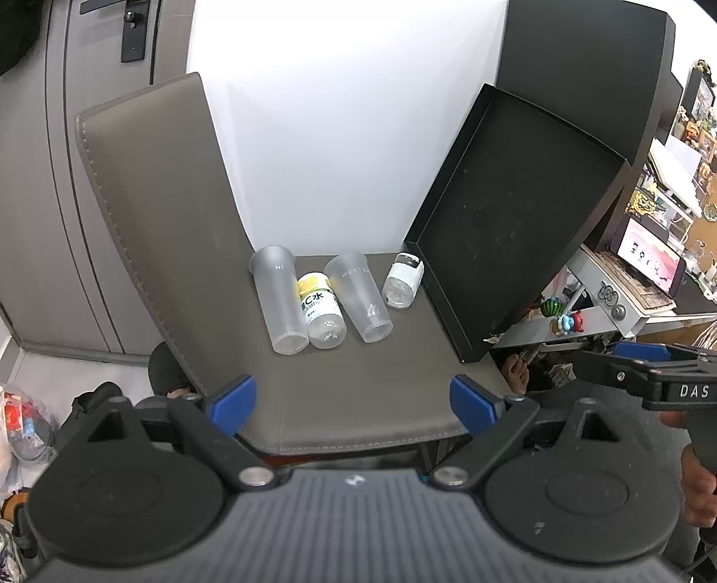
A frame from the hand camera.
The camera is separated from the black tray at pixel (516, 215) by 489 mm.
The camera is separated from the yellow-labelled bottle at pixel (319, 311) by 527 mm.
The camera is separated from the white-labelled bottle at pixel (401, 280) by 588 mm.
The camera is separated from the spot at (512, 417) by 82 mm.
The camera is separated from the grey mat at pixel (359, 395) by 477 mm.
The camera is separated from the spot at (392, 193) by 659 mm.
